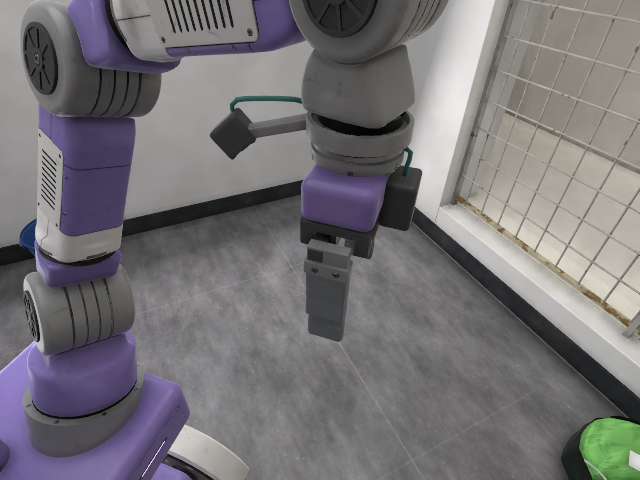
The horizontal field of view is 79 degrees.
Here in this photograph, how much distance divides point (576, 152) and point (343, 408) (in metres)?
2.367

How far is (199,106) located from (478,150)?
4.518 ft

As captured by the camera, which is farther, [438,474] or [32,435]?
[438,474]

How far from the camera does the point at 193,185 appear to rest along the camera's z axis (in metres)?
2.090

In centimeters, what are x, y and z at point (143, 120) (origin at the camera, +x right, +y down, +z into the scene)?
(-82.0, -55.5, 178.7)

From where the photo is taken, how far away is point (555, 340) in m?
1.565

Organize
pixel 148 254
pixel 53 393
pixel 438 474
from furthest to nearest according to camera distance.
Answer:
pixel 148 254
pixel 438 474
pixel 53 393

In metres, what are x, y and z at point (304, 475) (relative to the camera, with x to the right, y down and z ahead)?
(-0.048, 0.735, 1.201)

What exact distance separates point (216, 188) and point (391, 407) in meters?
1.452

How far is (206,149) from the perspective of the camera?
2.004 metres

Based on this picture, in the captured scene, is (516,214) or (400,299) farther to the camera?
(516,214)

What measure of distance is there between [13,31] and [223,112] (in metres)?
0.834

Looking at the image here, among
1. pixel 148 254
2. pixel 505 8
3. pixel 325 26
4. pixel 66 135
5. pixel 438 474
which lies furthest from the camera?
pixel 148 254

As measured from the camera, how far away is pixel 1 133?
1.576 metres

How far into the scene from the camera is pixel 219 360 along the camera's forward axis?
4.943 feet

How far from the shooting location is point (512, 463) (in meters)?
1.245

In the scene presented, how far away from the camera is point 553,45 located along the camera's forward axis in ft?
8.662

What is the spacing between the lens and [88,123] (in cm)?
37.3

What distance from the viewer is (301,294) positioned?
1786mm

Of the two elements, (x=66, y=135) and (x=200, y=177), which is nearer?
(x=66, y=135)

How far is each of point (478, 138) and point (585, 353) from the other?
1.021m

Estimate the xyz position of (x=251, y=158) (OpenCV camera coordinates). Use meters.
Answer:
(-0.383, -0.456, 2.151)

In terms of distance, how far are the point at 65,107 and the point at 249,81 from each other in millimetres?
1700
